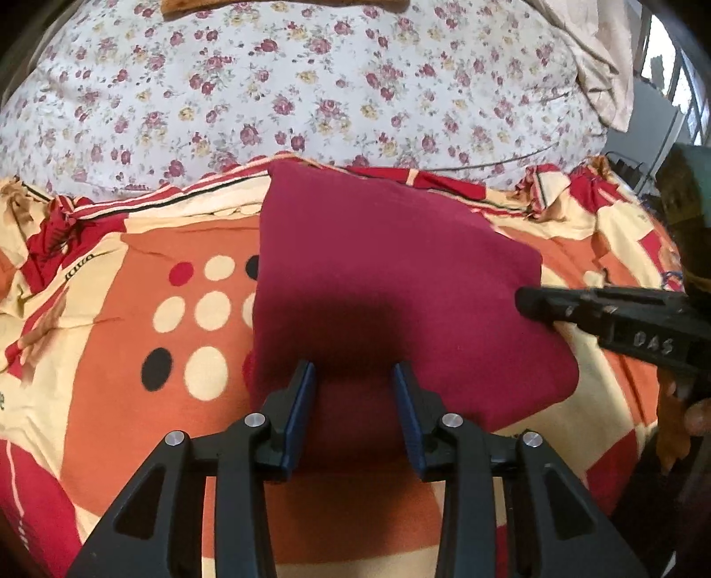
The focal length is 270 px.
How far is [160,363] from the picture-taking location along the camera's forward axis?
0.15 metres

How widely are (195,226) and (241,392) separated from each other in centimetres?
21.8

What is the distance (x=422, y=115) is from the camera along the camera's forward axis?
34.2 centimetres

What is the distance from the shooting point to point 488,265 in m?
0.18

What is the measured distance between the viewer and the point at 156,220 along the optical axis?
0.880 ft

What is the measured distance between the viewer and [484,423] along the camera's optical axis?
119 millimetres

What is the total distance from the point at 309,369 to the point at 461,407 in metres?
0.08

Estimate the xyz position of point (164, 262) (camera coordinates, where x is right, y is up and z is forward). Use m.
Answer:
(-0.188, 0.035, 0.219)

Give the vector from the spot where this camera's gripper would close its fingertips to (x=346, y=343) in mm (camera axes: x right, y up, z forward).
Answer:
(-4, 13, 0)

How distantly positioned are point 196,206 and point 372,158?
24.6 centimetres

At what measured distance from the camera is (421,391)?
0.314 feet

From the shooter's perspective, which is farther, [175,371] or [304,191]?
[304,191]

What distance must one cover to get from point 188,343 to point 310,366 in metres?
0.11

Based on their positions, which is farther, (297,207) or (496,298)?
(297,207)

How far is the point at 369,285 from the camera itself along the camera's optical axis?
0.15m

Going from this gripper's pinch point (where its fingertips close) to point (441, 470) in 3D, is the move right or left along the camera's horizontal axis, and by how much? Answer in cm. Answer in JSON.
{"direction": "right", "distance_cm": 2.5}

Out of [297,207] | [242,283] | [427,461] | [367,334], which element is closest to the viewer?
[427,461]

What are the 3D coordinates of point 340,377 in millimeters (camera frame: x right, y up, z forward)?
(-7, -36, 122)

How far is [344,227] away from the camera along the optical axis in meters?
0.18

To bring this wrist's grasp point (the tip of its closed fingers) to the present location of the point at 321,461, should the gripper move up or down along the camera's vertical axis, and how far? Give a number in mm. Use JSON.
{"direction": "down", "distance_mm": 35}

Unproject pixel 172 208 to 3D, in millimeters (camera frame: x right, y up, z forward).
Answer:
(-235, 114, 279)

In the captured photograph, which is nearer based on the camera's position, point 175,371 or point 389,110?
point 175,371

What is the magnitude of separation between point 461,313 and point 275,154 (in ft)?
0.99

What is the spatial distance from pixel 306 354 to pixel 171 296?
0.482 ft

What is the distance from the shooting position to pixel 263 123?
0.29 m

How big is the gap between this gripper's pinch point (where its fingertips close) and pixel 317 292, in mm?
45

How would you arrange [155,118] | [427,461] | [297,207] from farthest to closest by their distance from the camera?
[155,118]
[297,207]
[427,461]
